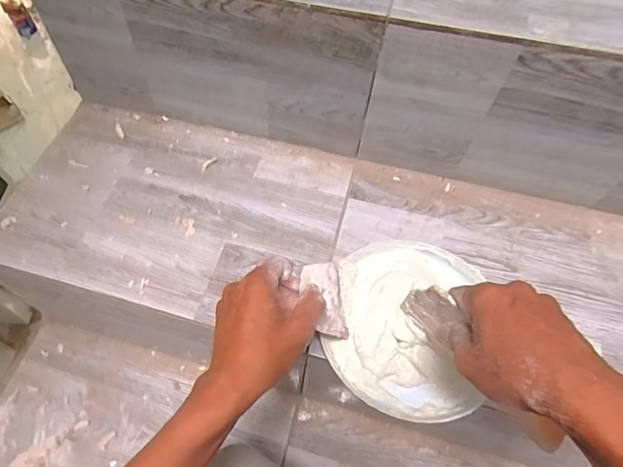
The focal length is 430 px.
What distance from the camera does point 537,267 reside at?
0.500 metres

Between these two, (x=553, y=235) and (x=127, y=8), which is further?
(x=553, y=235)

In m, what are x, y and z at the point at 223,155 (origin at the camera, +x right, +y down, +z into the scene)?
(-0.117, -0.103, 0.563)

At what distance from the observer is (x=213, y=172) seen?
54.8cm

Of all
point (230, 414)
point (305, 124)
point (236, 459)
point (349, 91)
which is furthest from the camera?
point (305, 124)

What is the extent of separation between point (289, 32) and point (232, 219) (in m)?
0.213

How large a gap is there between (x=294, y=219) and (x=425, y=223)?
0.154 metres

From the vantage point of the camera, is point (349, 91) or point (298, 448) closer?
point (349, 91)

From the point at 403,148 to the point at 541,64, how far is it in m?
0.169

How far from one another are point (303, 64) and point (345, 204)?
169mm

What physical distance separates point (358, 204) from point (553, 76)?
0.229 metres

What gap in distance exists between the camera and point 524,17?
411 millimetres

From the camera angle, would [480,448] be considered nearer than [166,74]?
No

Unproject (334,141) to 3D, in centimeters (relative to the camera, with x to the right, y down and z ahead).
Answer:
(2.9, -11.8, 56.0)

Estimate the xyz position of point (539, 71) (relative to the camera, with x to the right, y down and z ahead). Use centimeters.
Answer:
(20.7, -14.8, 41.7)

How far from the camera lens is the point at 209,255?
48.2 centimetres

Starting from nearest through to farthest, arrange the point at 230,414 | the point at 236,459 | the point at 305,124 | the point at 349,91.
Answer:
the point at 230,414 < the point at 236,459 < the point at 349,91 < the point at 305,124

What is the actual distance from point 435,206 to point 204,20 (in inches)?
13.24

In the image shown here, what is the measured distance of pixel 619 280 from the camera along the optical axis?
0.498 metres

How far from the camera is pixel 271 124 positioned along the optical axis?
1.831 ft

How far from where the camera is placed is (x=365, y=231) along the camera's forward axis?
51.6 centimetres

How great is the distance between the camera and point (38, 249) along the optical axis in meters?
0.471

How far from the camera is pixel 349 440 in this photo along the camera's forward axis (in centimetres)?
57.5
